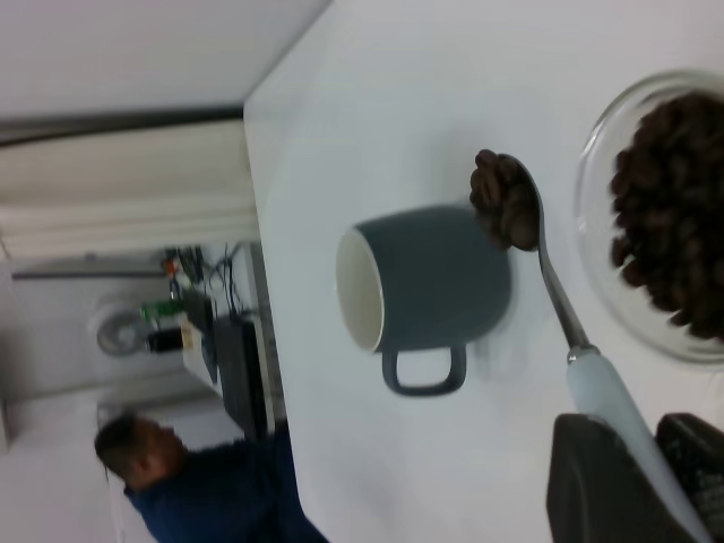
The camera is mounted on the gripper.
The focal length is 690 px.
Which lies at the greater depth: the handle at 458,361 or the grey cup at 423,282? The handle.
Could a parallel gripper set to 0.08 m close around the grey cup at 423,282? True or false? False.
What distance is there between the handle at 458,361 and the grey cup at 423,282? ~0.084 m.
